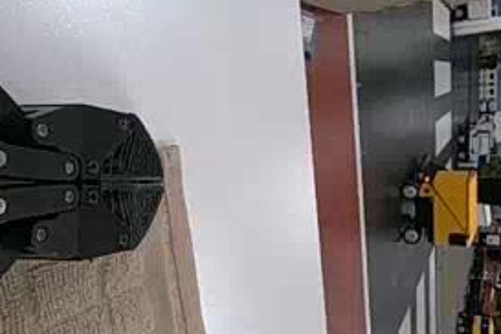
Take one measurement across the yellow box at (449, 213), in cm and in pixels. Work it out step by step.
True span ≈ 73.8 cm
Edge pixels: (449, 171), (449, 243)
Span in pixels = 243 - 171 = 72 px
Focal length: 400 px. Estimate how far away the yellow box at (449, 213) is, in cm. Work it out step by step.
Depth = focal length × true span / span in pixels = 400 × 73.8 / 72 = 410.0 cm
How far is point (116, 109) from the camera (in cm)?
20.1
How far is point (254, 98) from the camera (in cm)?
30.6
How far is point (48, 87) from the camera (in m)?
0.17
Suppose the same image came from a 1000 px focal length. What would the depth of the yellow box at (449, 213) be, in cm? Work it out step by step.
Depth = focal length × true span / span in pixels = 1000 × 73.8 / 72 = 1025.0 cm
